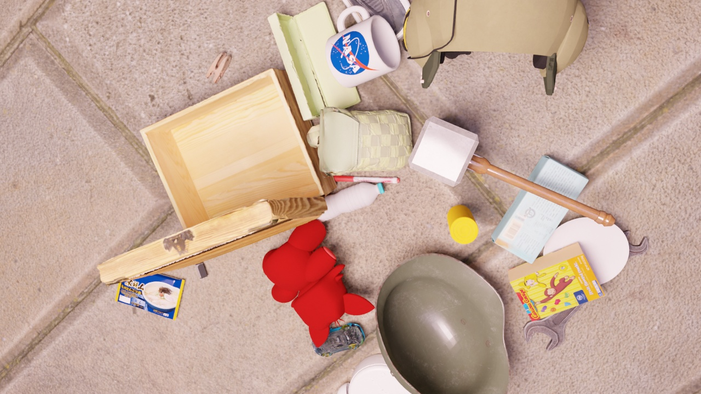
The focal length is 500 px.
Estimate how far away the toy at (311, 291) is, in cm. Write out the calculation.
Opposite edges: (268, 251), (324, 343)
Physical size ≈ 19.4 cm
Size in pixels = √((324 − 268)² + (343 − 251)²) = 108 px
Distance = focal length × physical size / size in pixels = 500 × 19.4 / 108 = 89.8 cm
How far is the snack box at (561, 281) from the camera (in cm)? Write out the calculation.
Opposite edges: (518, 297), (591, 268)
Physical size ≈ 13.6 cm
Size in pixels = √((591 − 518)² + (297 − 268)²) = 79 px
Distance = focal length × physical size / size in pixels = 500 × 13.6 / 79 = 86.1 cm
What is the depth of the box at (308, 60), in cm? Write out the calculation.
Opposite edges: (277, 12), (315, 118)
Physical size ≈ 19.3 cm
Size in pixels = √((315 − 277)² + (118 − 12)²) = 113 px
Distance = focal length × physical size / size in pixels = 500 × 19.3 / 113 = 85.4 cm
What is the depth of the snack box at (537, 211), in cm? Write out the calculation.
Opposite edges: (566, 166), (509, 252)
Physical size ≈ 17.7 cm
Size in pixels = √((566 − 509)² + (252 − 166)²) = 103 px
Distance = focal length × physical size / size in pixels = 500 × 17.7 / 103 = 85.9 cm
